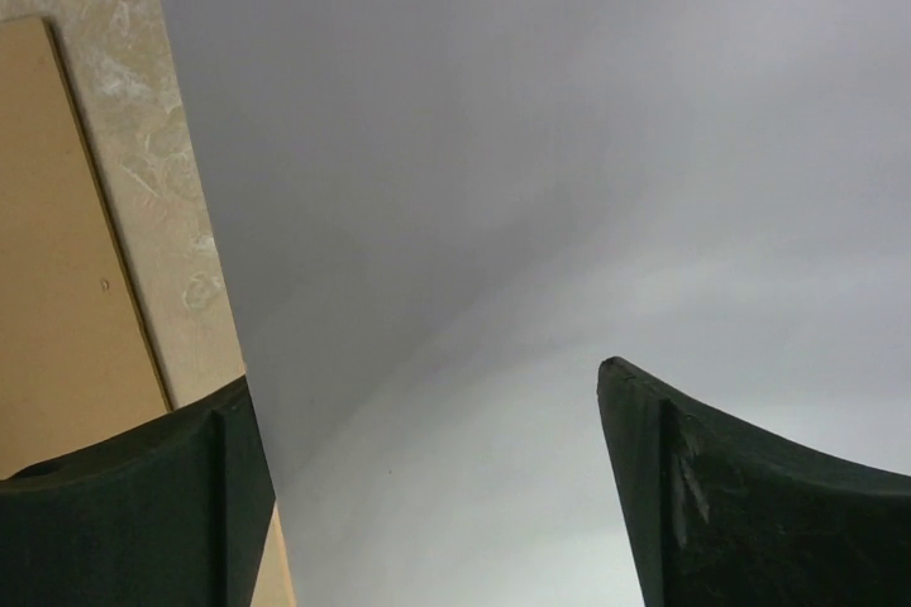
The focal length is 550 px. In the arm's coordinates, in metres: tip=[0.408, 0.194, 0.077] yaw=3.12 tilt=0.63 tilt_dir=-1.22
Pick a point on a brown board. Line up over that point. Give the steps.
Brown board: at (30, 366)
Going straight down, the gripper lands at: (492, 302)
Gap right in the picture ≈ -0.235 m
Gap up in the picture ≈ -0.051 m
Picture right, in the arm's axes = (cos(yaw), sin(yaw)) = (cos(3.12), sin(3.12)) = (-1.000, 0.022)
Picture up, in the arm's axes = (-sin(yaw), cos(yaw)) = (-0.022, -1.000)
Move = gap right × picture right + gap up × picture up = -0.235 × (-1.000, 0.022) + (-0.051) × (-0.022, -1.000) = (0.236, 0.046) m
New position = tip + move = (0.408, 0.194) + (0.236, 0.046) = (0.644, 0.240) m
Distance to move = √(0.236² + 0.046²) = 0.240 m
Lined up to begin with (within 0.02 m)? 0.240 ≥ 0.02, so no
